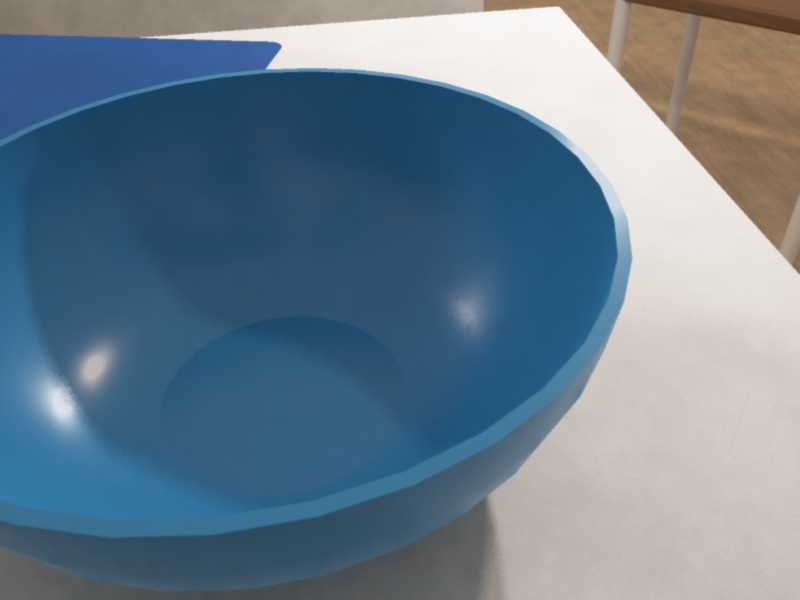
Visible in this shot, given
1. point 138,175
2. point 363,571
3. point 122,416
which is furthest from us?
point 138,175

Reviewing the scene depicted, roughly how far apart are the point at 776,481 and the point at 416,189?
0.440ft

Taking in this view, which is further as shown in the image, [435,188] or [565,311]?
[435,188]

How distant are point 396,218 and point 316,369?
0.059 metres

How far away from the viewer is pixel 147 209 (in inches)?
9.52

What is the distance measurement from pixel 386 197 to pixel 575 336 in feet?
0.317

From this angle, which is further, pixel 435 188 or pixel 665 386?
pixel 435 188

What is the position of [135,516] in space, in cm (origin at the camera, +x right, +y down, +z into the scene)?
(-6.3, 5.1, 17.7)

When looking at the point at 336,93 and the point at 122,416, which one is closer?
the point at 122,416

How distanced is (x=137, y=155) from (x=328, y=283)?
7.3cm

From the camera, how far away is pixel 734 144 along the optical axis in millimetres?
1760

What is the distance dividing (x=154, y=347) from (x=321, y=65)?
0.239 metres

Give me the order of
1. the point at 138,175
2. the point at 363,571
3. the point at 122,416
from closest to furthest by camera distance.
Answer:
1. the point at 363,571
2. the point at 122,416
3. the point at 138,175

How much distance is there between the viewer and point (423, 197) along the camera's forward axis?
0.243 m

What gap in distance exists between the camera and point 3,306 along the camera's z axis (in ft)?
0.669

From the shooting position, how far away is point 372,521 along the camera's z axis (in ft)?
0.387

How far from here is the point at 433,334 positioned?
0.229 metres

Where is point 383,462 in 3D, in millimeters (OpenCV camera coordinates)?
(-4, 42, 194)

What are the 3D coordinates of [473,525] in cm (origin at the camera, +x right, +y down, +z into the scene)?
(1.8, 5.6, 18.5)

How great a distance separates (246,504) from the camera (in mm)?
186

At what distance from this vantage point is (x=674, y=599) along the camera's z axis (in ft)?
0.551

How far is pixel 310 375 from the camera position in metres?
0.221

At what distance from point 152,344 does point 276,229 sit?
0.185ft
